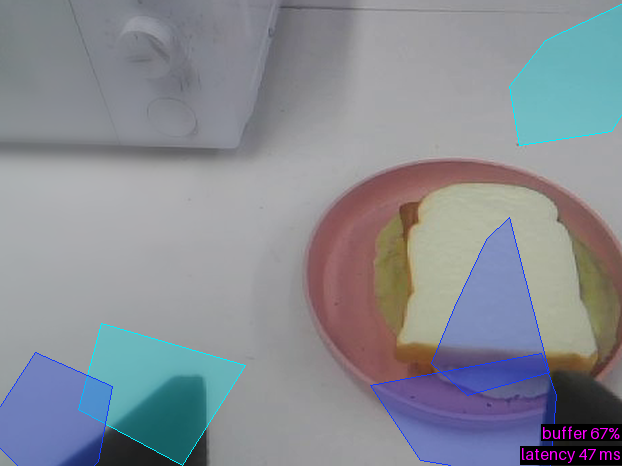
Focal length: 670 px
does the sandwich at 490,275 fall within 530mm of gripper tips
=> Yep.
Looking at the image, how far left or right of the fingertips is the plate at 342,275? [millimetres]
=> left 16
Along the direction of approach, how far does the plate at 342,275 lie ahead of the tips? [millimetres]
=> 320
